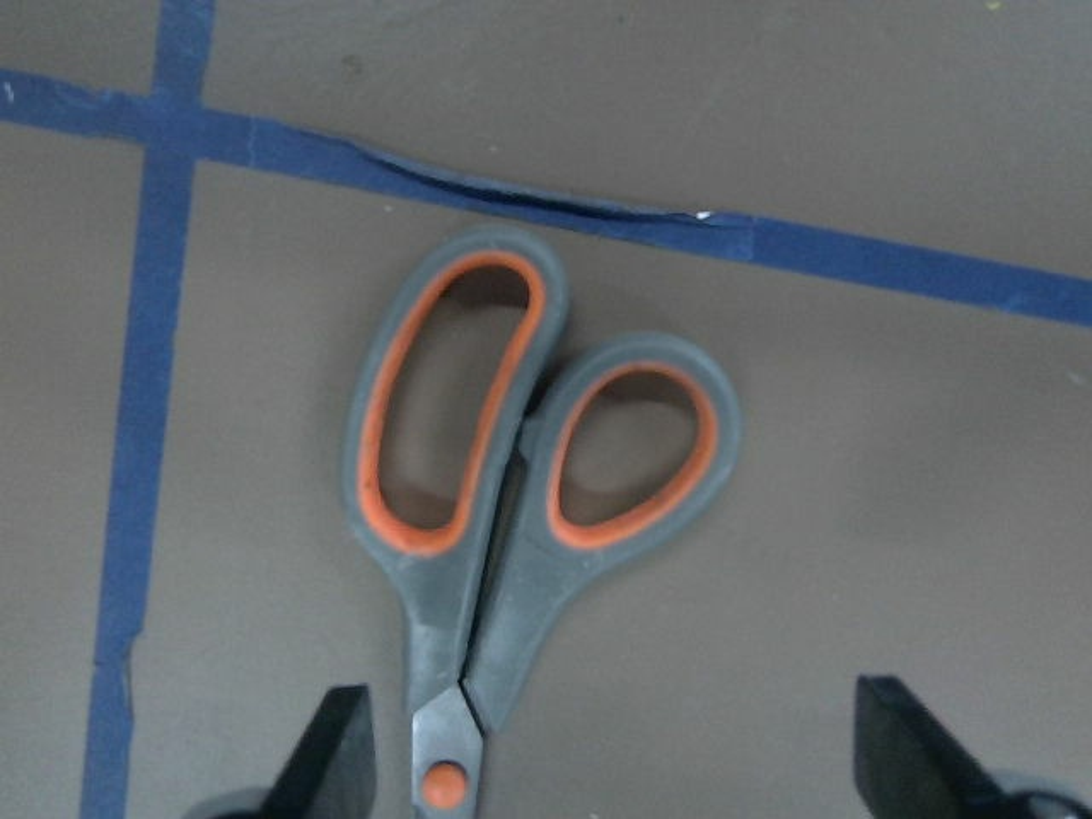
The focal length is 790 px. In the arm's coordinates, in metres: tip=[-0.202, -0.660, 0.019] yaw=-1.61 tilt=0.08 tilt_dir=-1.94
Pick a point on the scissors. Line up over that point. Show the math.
Scissors: at (471, 647)
Where the gripper would land: (596, 656)
Gap right in the picture ≈ -0.028 m
Gap up in the picture ≈ 0.006 m
Picture right, in the arm's axes = (cos(yaw), sin(yaw)) = (cos(-1.61), sin(-1.61)) = (-0.039, -0.999)
Picture up, in the arm's axes = (-sin(yaw), cos(yaw)) = (0.999, -0.039)
Move = gap right * picture right + gap up * picture up = -0.028 * (-0.039, -0.999) + 0.006 * (0.999, -0.039) = (0.007, 0.028) m
Goal = tip + move = (-0.202, -0.660) + (0.007, 0.028) = (-0.195, -0.632) m
Distance to move = sqrt(0.007^2 + 0.028^2) = 0.029 m
Already lined up (within 0.02 m)? 0.029 >= 0.02, so no
